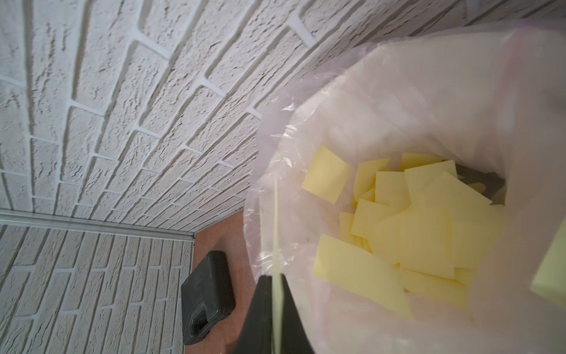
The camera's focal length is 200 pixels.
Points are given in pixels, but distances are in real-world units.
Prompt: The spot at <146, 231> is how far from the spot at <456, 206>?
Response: The distance separating the spot at <456, 206> and the spot at <146, 231> is roughly 101.1 centimeters.

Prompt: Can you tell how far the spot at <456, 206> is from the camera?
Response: The spot at <456, 206> lies at roughly 21.9 centimeters from the camera.

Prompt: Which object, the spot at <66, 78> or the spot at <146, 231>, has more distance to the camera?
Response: Of the spot at <66, 78> and the spot at <146, 231>, the more remote from the camera is the spot at <146, 231>.

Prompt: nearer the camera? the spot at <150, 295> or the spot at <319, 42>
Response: The nearer to the camera, of the spot at <150, 295> and the spot at <319, 42>, is the spot at <319, 42>.

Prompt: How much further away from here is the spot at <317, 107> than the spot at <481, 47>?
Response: The extra depth of the spot at <317, 107> over the spot at <481, 47> is 7.8 centimeters.

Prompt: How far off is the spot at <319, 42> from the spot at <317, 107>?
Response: The actual distance between the spot at <317, 107> and the spot at <319, 42> is close to 12.2 centimeters.

